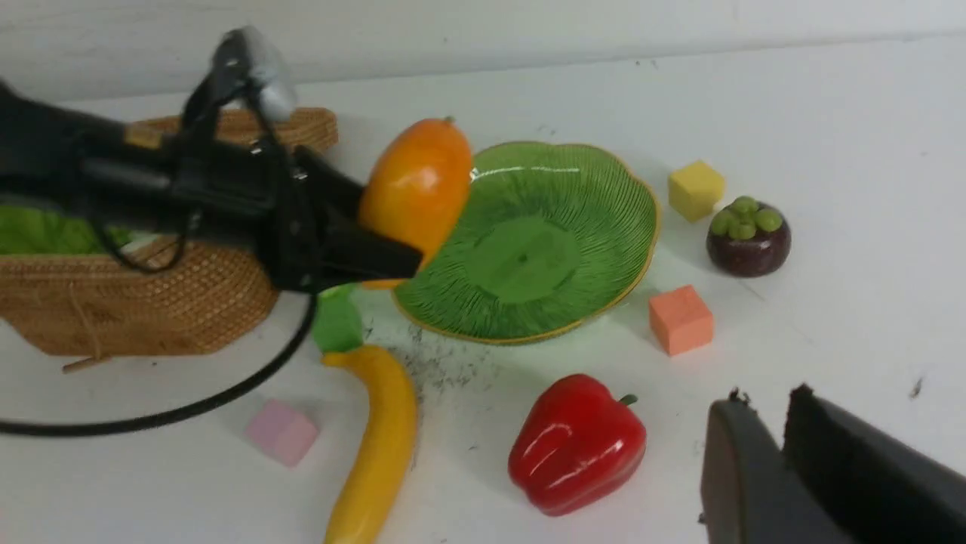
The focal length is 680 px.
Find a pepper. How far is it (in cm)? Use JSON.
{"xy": [577, 444], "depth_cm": 42.9}
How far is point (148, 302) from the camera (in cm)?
57.5
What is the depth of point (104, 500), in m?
0.56
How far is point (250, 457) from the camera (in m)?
0.55
